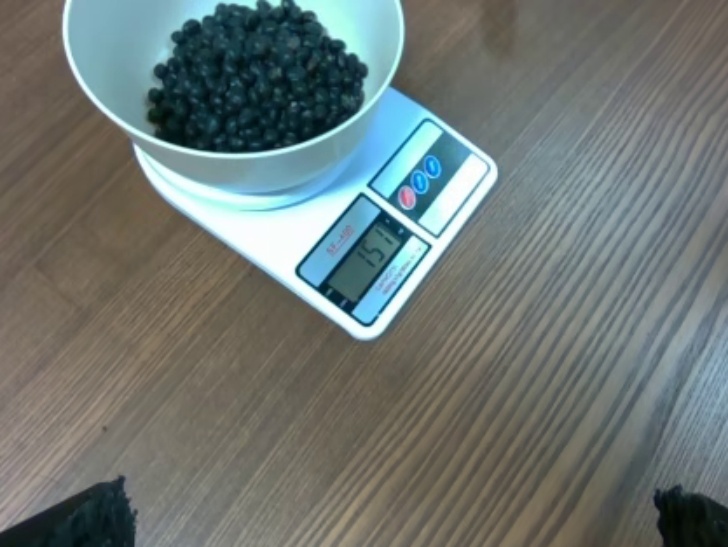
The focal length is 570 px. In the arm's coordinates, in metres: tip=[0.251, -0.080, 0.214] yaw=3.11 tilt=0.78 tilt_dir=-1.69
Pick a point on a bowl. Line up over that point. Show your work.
Bowl: pixel (117, 32)
Where the gripper would land: (372, 508)
Error right in the image ≈ -0.146 m
Error up in the image ≈ 0.244 m
Image right, in the arm's axes = (cos(yaw), sin(yaw)) = (cos(3.11), sin(3.11)) = (-1.000, 0.032)
Image up, in the arm's axes = (-sin(yaw), cos(yaw)) = (-0.032, -1.000)
Move = error right × image right + error up × image up = -0.146 × (-1.000, 0.032) + 0.244 × (-0.032, -1.000) = (0.138, -0.249) m
Target = tip + move = (0.251, -0.080) + (0.138, -0.249) = (0.389, -0.329) m
Length of the move = √(0.138² + (-0.249)²) = 0.285 m
Lined up before moving (within 0.02 m)? 0.285 ≥ 0.02, so no
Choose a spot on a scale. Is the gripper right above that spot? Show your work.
Scale: pixel (350, 236)
Where the gripper would land: (372, 508)
Error right in the image ≈ -0.018 m
Error up in the image ≈ 0.155 m
Image right, in the arm's axes = (cos(yaw), sin(yaw)) = (cos(3.11), sin(3.11)) = (-1.000, 0.032)
Image up, in the arm's axes = (-sin(yaw), cos(yaw)) = (-0.032, -1.000)
Move = error right × image right + error up × image up = -0.018 × (-1.000, 0.032) + 0.155 × (-0.032, -1.000) = (0.013, -0.156) m
Target = tip + move = (0.251, -0.080) + (0.013, -0.156) = (0.264, -0.236) m
Length of the move = √(0.013² + (-0.156)²) = 0.157 m
Lined up (within 0.02 m)? 0.157 ≥ 0.02, so no
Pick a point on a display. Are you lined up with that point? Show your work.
Display: pixel (355, 276)
Where the gripper would land: (372, 508)
Error right in the image ≈ -0.013 m
Error up in the image ≈ 0.130 m
Image right, in the arm's axes = (cos(yaw), sin(yaw)) = (cos(3.11), sin(3.11)) = (-1.000, 0.032)
Image up, in the arm's axes = (-sin(yaw), cos(yaw)) = (-0.032, -1.000)
Move = error right × image right + error up × image up = -0.013 × (-1.000, 0.032) + 0.130 × (-0.032, -1.000) = (0.009, -0.130) m
Target = tip + move = (0.251, -0.080) + (0.009, -0.130) = (0.260, -0.210) m
Length of the move = √(0.009² + (-0.130)²) = 0.130 m
Lined up (within 0.02 m)? 0.130 ≥ 0.02, so no
